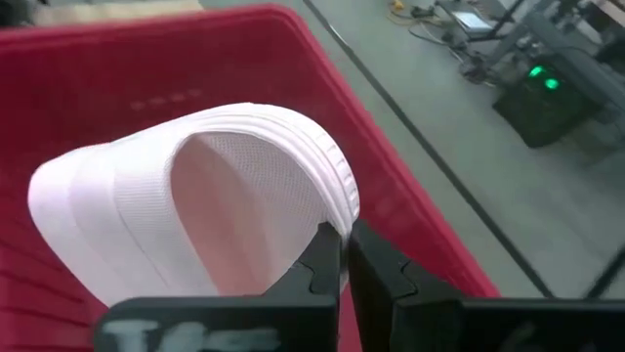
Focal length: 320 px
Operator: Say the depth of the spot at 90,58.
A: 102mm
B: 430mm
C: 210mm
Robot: B
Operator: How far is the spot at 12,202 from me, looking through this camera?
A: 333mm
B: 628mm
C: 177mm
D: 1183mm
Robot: A
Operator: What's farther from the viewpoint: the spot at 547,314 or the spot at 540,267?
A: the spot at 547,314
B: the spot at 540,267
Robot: B
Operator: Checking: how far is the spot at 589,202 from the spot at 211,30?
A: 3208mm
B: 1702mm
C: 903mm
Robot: A
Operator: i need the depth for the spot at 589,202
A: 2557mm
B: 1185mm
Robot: A
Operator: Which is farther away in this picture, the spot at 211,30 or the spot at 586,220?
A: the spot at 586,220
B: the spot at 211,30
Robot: A
